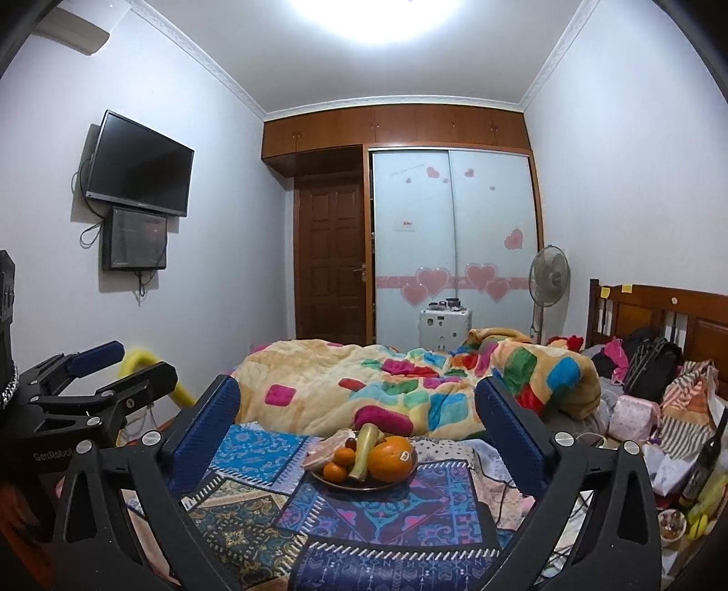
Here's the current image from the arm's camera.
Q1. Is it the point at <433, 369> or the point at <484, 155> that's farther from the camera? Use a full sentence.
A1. Comparing the point at <433, 369> with the point at <484, 155>, the object at greater depth is the point at <484, 155>.

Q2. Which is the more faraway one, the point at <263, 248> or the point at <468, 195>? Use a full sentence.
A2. Checking the point at <263, 248> against the point at <468, 195>, the farther from the camera turns out to be the point at <263, 248>.

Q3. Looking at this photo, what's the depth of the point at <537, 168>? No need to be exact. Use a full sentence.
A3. From the viewpoint of this photo, the point at <537, 168> is 6 feet away.

